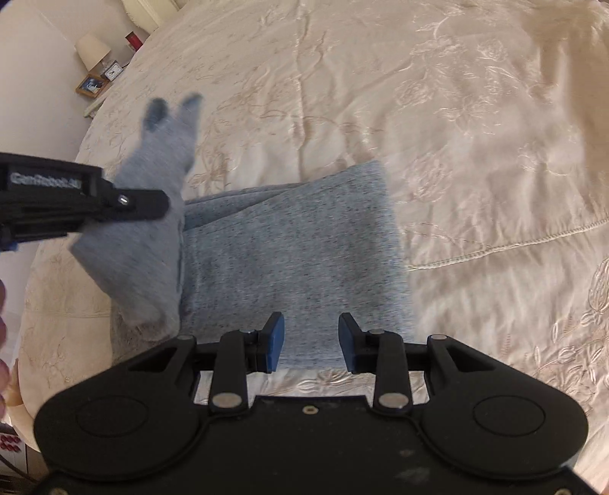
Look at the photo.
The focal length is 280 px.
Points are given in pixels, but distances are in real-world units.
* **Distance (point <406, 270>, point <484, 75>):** 31 centimetres
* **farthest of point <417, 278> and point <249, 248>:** Point <249, 248>
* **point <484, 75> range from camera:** 29 centimetres
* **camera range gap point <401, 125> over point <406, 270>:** 7 centimetres
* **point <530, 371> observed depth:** 17 centimetres
